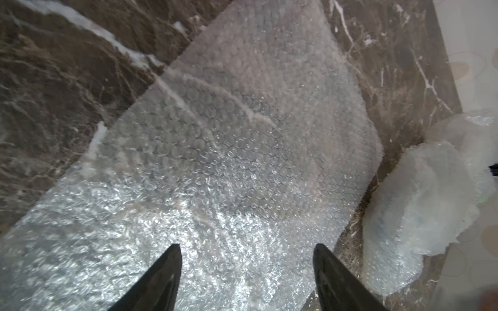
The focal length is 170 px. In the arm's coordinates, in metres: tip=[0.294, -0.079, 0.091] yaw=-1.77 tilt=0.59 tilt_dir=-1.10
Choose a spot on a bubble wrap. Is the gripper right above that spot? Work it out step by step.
Bubble wrap: at (234, 166)
Going straight down, the gripper lands at: (207, 203)
Error right in the picture ≈ 0.028 m
Error up in the picture ≈ 0.031 m
Picture right, in the arm's axes = (cos(yaw), sin(yaw)) = (cos(-1.77), sin(-1.77)) = (-0.198, -0.980)
Picture up, in the arm's axes = (-sin(yaw), cos(yaw)) = (0.980, -0.198)
Move = error right · picture right + error up · picture up = 0.028 · (-0.198, -0.980) + 0.031 · (0.980, -0.198) = (0.025, -0.034) m
Goal = tip + move = (0.294, -0.079) + (0.025, -0.034) = (0.319, -0.113) m
Length of the move = √(0.025² + (-0.034)²) = 0.042 m
Lined up (within 0.02 m)? 0.042 ≥ 0.02, so no
